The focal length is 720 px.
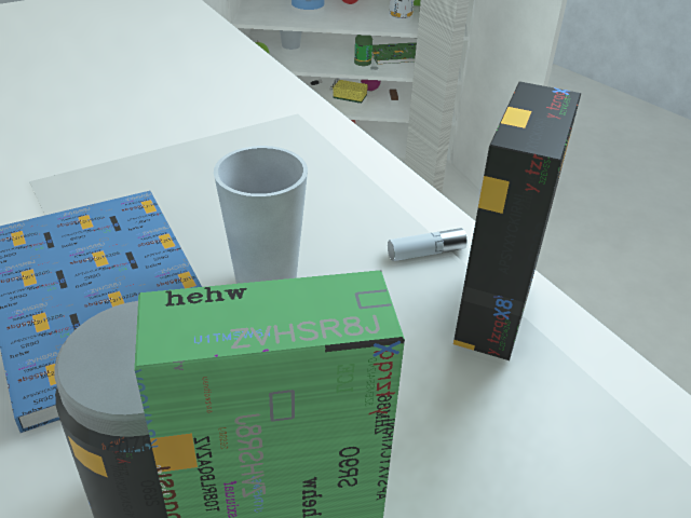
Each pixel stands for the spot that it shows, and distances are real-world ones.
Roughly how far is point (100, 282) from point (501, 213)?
0.989ft

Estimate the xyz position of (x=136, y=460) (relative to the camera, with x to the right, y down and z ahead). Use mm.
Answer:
(-96, 92, 330)

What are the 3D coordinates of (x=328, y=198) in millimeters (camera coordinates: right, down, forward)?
(-15, -56, 667)

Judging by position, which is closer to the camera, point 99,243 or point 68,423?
point 68,423

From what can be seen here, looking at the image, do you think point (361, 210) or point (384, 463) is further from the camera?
point (361, 210)

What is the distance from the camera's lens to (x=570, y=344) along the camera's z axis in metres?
0.53

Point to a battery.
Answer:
(427, 244)

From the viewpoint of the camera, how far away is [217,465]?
28.1 cm

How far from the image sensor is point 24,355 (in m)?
0.48

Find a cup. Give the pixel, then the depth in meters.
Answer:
(266, 216), 0.488 meters

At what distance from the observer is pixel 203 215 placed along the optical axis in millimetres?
640

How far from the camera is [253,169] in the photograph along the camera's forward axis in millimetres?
531

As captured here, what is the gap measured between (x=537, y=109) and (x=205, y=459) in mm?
303

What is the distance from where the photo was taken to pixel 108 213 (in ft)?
2.01

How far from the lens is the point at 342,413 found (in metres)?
0.28

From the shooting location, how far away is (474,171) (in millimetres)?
2233

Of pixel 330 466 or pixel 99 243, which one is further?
pixel 99 243

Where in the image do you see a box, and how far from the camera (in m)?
(513, 216), 0.443 m

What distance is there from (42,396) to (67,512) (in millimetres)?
79

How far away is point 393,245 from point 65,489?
0.30 meters
